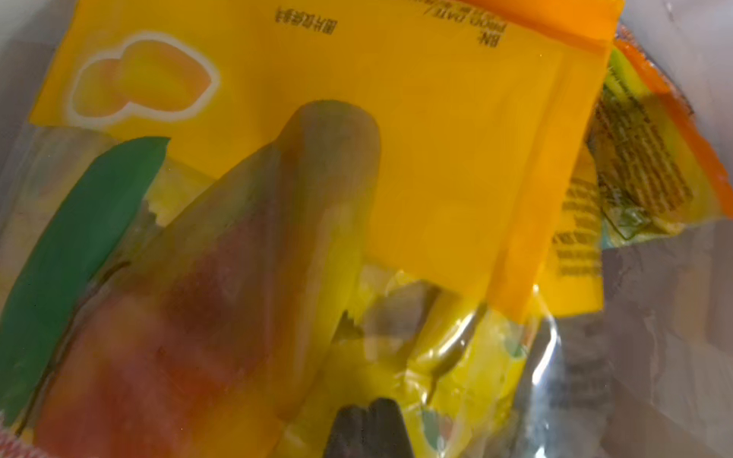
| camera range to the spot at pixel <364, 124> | 95 millimeters. |
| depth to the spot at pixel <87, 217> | 102 millimeters. |
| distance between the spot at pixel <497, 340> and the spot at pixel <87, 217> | 81 millimeters. |
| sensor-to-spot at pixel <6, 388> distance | 101 millimeters. |
